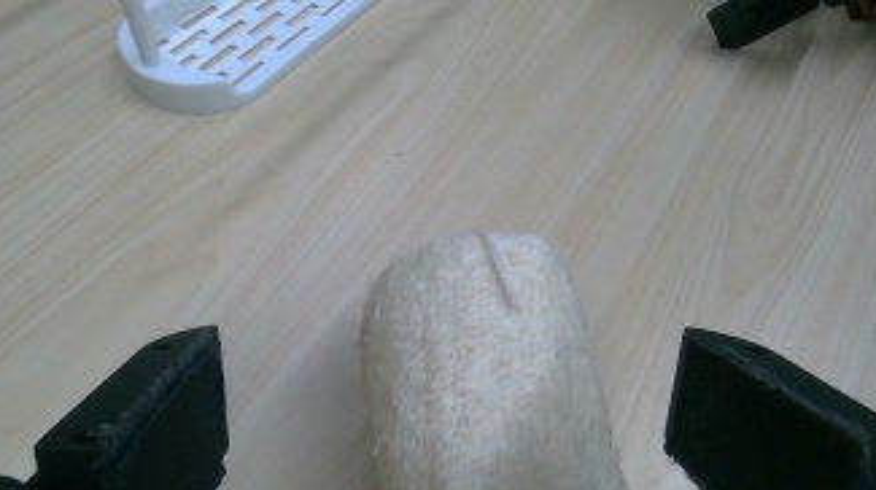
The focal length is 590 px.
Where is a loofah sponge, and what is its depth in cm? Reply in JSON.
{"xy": [502, 485], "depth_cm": 12.0}
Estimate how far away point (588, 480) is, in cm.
12.4
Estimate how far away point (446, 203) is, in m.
0.23
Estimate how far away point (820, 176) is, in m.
0.25
